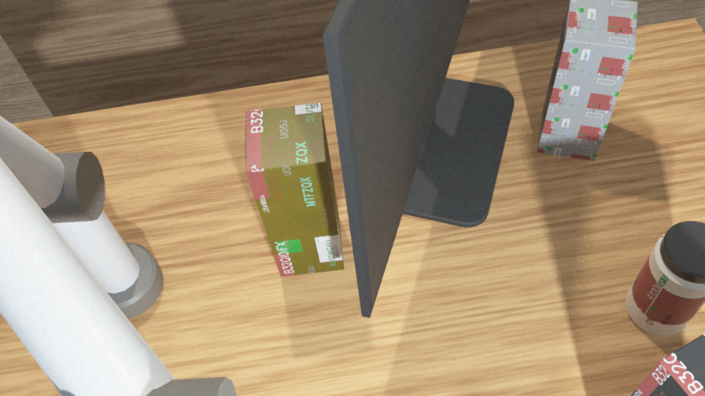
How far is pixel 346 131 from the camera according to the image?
42.2 cm

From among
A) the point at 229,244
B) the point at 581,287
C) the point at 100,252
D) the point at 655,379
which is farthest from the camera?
the point at 229,244

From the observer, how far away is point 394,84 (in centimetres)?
52.6

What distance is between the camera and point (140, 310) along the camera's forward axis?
764 millimetres

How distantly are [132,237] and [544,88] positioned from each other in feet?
1.831

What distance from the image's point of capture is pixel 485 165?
2.761ft

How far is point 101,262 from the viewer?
698 mm

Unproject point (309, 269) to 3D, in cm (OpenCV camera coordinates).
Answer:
(-4.8, 8.0, 77.7)

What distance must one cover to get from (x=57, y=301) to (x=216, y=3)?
82.5cm

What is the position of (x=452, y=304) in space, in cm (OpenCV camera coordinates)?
(10.8, 11.6, 75.4)

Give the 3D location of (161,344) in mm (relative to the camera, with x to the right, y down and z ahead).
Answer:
(-206, 159, 751)

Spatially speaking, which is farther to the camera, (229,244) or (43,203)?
(229,244)

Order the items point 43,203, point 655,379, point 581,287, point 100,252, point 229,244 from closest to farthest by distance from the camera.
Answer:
point 655,379 → point 43,203 → point 100,252 → point 581,287 → point 229,244

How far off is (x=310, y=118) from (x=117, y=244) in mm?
242

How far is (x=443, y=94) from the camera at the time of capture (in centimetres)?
90.9

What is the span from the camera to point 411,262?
78.6 centimetres

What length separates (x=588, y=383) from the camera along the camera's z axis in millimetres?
696

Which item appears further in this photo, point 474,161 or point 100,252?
point 474,161

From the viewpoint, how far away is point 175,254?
2.666 ft

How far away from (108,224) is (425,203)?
1.158 ft

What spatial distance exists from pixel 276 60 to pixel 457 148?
0.479 meters

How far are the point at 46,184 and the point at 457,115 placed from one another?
50.8 cm
